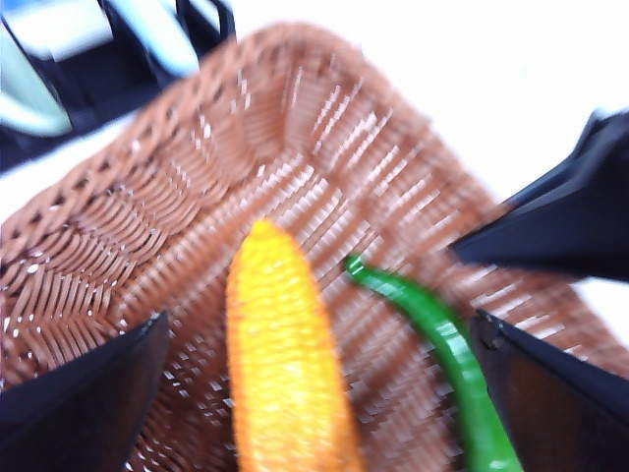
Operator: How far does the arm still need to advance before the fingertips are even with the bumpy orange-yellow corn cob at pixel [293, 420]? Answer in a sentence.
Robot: To be level with the bumpy orange-yellow corn cob at pixel [293, 420], the gripper must still advance 1.2 inches.
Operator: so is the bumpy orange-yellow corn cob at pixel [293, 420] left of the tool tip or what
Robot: Yes.
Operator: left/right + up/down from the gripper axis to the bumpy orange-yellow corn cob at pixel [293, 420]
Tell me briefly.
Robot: Go 0.5 inches left and 2.5 inches down.
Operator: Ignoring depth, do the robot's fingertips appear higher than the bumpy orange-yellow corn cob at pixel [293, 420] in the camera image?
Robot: Yes.
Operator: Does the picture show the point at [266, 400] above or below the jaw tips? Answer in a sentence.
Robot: In the picture, the point at [266, 400] is below the jaw tips.
